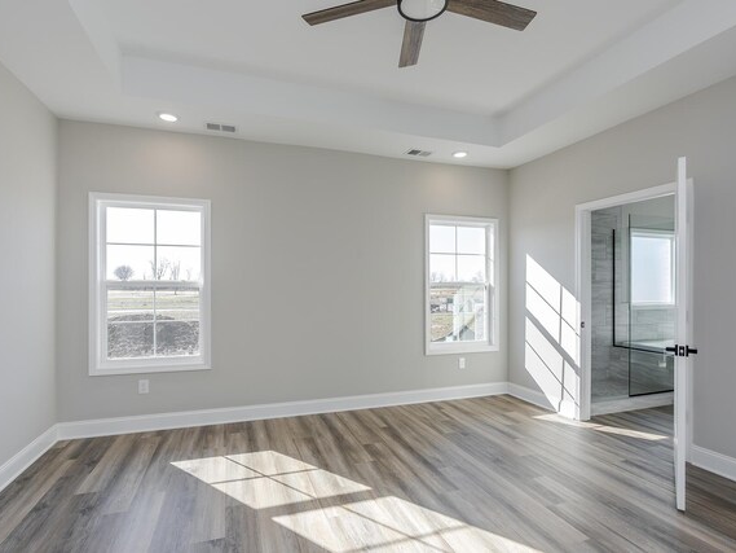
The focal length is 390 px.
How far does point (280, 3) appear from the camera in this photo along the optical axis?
2.38 meters

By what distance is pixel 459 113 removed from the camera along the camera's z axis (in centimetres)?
392

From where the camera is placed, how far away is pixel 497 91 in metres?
3.50

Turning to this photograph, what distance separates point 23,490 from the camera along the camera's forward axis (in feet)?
8.04

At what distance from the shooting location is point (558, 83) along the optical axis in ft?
10.9

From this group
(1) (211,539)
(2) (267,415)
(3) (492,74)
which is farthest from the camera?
(2) (267,415)

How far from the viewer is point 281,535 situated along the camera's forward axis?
2042 mm

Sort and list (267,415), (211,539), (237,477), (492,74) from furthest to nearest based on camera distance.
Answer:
1. (267,415)
2. (492,74)
3. (237,477)
4. (211,539)

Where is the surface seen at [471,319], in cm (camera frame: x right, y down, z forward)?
(127, 53, 480)

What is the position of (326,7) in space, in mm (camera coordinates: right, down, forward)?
(-264, -1708, 2451)

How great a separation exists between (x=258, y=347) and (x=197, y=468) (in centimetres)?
126

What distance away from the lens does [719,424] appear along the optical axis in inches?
110

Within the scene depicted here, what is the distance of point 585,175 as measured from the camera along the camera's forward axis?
3863mm

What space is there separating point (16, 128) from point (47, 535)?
102 inches

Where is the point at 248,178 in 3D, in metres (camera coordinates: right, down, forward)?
(-1.19, -0.98, 3.82)

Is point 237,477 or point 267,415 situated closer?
point 237,477

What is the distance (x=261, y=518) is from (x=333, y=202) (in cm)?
291

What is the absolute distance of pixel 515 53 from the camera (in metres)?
2.93

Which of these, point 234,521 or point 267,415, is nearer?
point 234,521

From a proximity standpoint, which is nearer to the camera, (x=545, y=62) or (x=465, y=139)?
(x=545, y=62)

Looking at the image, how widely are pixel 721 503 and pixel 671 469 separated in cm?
44

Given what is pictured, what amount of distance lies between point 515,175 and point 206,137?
3550mm

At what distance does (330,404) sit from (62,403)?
93.9 inches
